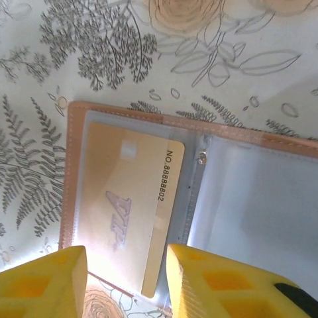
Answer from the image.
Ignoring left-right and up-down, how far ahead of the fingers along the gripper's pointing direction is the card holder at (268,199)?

21 millimeters

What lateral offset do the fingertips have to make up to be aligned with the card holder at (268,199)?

60 millimeters right

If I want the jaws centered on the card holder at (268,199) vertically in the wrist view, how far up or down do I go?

10 millimeters up

